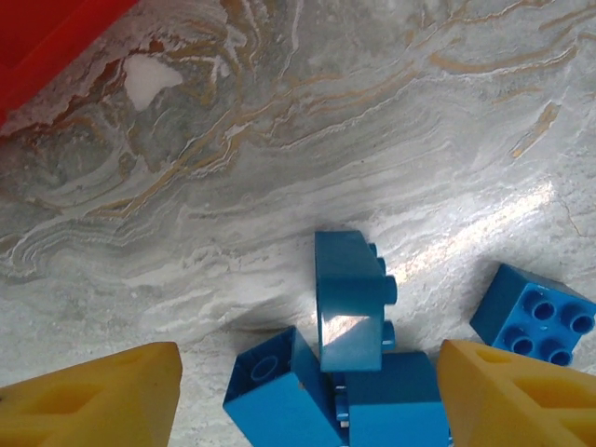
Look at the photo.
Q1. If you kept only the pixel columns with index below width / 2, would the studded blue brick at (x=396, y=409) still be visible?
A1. no

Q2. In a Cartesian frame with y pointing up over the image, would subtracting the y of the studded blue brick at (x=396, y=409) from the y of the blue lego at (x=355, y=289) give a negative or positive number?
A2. positive

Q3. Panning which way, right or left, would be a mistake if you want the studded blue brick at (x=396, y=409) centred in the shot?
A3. left

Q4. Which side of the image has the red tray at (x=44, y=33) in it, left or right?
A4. left

